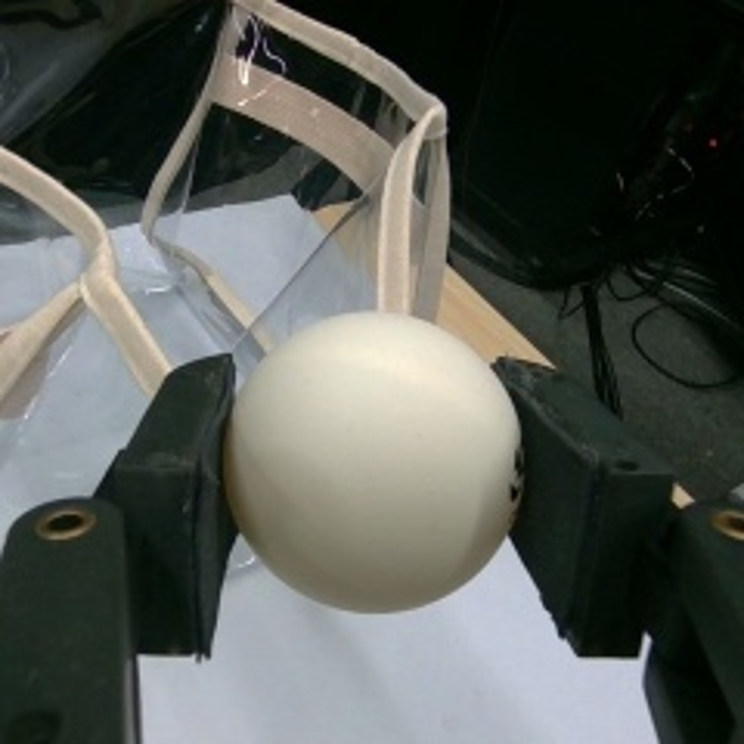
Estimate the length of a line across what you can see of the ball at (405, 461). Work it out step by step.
Actual span ≈ 3.6 cm
Edge pixels: (230, 461), (516, 461)
Span in the image = 516 − 230 = 286 px
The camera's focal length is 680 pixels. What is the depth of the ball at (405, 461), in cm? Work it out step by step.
Depth = focal length × actual span ÷ span in the image = 680 × 3.6 ÷ 286 = 8.6 cm
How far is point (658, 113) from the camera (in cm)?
152.3
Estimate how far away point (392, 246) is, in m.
0.20
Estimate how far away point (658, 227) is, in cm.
173.1
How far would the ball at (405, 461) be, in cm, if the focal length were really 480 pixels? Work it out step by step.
Depth = focal length × actual span ÷ span in the image = 480 × 3.6 ÷ 286 = 6.0 cm
